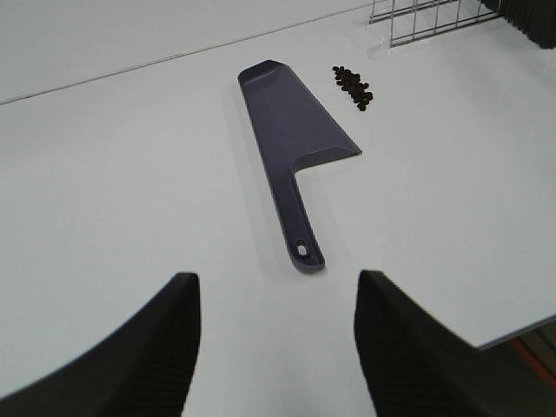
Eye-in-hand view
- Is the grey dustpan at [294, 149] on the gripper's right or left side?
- Right.
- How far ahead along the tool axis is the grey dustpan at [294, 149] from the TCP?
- About 16 inches.
